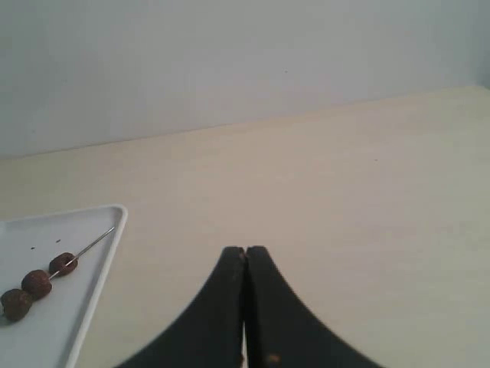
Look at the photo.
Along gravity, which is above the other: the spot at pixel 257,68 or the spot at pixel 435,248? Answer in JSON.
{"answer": "spot at pixel 257,68"}
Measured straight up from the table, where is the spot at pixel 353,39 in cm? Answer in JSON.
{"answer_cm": 12}
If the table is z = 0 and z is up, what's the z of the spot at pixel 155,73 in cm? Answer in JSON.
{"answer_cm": 11}
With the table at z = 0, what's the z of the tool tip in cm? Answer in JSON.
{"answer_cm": 19}
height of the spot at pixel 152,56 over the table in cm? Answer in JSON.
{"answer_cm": 14}
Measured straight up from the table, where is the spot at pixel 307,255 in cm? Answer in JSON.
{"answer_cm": 0}
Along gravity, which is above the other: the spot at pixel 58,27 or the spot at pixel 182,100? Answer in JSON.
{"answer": "spot at pixel 58,27"}
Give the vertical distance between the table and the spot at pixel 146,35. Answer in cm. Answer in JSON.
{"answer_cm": 18}
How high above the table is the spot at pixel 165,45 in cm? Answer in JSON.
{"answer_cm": 16}
